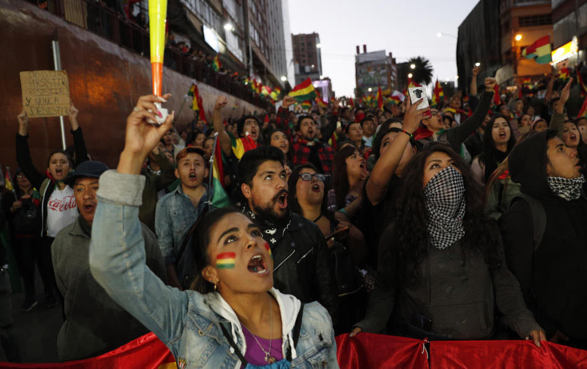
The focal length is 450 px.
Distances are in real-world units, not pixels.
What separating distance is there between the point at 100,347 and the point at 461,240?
231cm

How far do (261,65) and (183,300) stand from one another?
5445 cm

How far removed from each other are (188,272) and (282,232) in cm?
79

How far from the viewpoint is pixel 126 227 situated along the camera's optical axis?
1.49 m

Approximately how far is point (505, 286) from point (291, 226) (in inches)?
53.1

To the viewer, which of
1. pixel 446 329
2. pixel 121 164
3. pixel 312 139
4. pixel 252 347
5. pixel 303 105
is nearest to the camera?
pixel 121 164

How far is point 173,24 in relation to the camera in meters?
23.1

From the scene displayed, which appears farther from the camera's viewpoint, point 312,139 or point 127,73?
point 127,73

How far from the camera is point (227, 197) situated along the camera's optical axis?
3807 millimetres

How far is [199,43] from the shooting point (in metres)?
27.8

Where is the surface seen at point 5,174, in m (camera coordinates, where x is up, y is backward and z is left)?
(0.18, -7.81, 4.99)

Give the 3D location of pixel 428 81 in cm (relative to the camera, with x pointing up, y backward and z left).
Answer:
(1650, -7188, -2153)

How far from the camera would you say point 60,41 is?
32.5 feet

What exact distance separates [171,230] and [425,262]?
238cm

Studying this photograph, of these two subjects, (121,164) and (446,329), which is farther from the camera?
(446,329)

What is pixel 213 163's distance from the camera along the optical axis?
4066mm

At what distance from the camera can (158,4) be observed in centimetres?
136

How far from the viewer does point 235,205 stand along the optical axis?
3.38m

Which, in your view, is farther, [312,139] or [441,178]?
[312,139]

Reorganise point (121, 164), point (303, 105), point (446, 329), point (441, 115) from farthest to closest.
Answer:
point (303, 105)
point (441, 115)
point (446, 329)
point (121, 164)

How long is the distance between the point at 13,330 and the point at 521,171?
4973 millimetres

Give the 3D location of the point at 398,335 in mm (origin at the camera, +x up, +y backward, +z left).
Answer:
(-1002, -2984, -695)

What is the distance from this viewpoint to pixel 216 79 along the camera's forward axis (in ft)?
80.4
